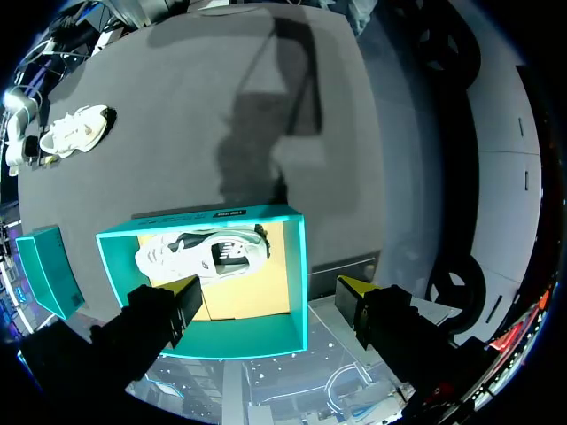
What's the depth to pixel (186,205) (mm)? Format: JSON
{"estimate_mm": 370}
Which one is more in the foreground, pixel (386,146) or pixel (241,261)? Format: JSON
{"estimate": "pixel (241,261)"}
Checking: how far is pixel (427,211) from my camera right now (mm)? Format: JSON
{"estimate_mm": 1211}
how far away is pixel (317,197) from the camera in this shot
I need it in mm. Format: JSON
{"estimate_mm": 410}
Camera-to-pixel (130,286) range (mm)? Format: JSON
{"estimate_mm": 293}
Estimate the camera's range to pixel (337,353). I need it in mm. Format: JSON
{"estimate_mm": 510}
